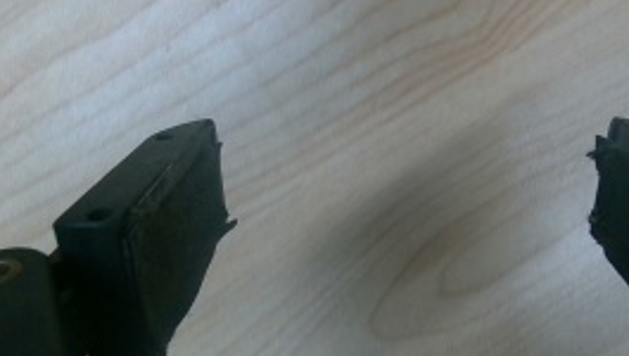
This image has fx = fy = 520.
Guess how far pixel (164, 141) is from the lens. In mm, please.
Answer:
Depth: 101 mm.
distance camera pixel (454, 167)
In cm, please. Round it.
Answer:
Pixel (454, 167) sits about 14 cm away.
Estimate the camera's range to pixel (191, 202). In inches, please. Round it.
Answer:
Somewhere near 4 in.
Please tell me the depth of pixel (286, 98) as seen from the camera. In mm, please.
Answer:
I'd estimate 145 mm.
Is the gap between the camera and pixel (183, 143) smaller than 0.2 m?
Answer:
Yes.
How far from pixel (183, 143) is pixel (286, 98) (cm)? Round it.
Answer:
Looks like 5 cm.
